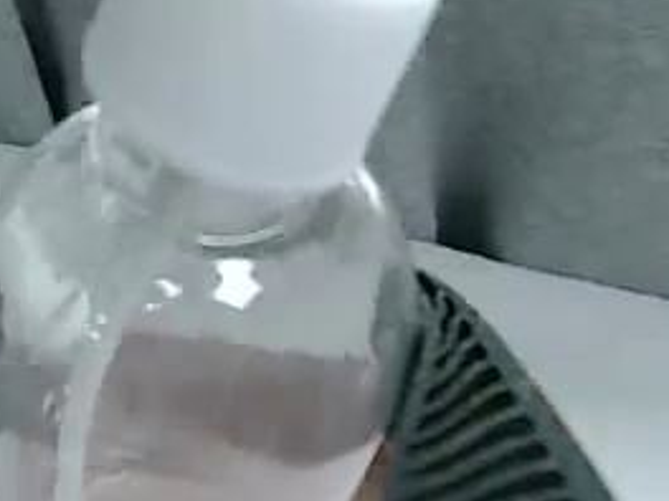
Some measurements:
What's the distance from my viewpoint to point 503,213? No need to be exact. Use a full sentence.

From the lens, point 503,213 is about 0.50 meters away.

point 330,26 or point 79,327 nearer to camera
Use a full sentence.

Comparing point 330,26 and point 79,327, the smaller distance from the camera belongs to point 330,26.

Give an estimate of the distance between point 330,26 and point 155,282. No need to be exact. Use a full sentence.

Between point 330,26 and point 155,282, the distance is 0.03 meters.

Is point 44,241 less than 0.2 meters from the camera? Answer yes or no.

yes

What distance is point 49,315 from the camera at? No need to be exact. Use a full sentence.

From the lens, point 49,315 is about 0.11 meters away.

